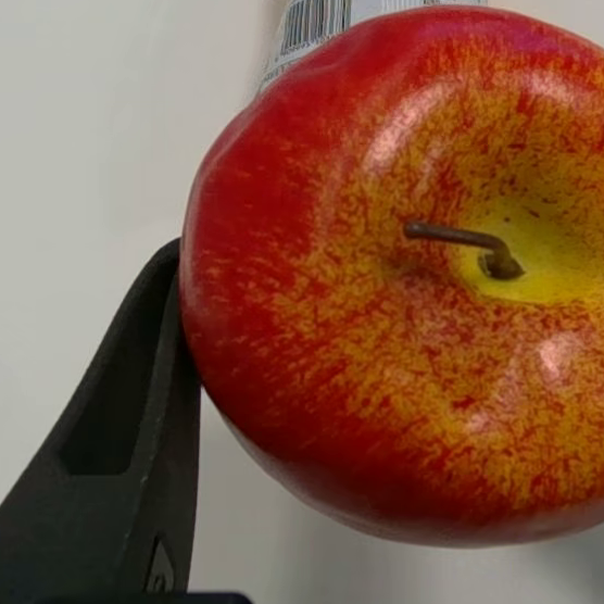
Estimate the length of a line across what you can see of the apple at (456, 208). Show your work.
Physical size ≈ 6.7 cm
Edge pixels: (456, 5), (456, 538)
Apparent size = 538 − 5 = 533 px
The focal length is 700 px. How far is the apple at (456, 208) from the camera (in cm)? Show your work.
Distance = focal length × physical size / apparent size = 700 × 6.7 / 533 = 8.8 cm
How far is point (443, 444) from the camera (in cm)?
7.7
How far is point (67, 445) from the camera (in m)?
0.078
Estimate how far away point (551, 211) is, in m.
0.089
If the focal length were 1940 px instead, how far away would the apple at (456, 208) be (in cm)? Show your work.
Distance = focal length × physical size / apparent size = 1940 × 6.7 / 533 = 24.4 cm
